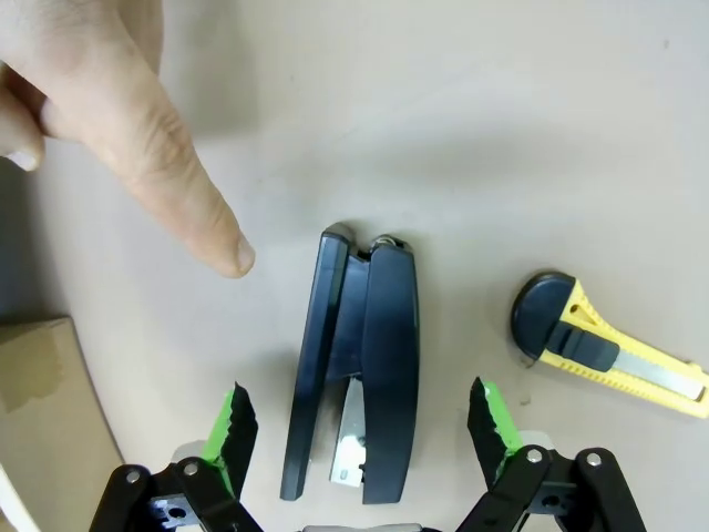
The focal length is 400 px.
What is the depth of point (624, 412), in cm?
16.3
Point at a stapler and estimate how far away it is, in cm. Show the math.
Location: (360, 340)
Endpoints: (299, 360), (417, 376)
Span in pixels = √((417 − 299)² + (376 − 360)²) = 119 px
Actual span ≈ 4.6 cm
Depth = focal length × actual span ÷ span in pixels = 400 × 4.6 ÷ 119 = 15.5 cm
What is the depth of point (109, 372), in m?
0.198
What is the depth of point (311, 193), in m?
0.163
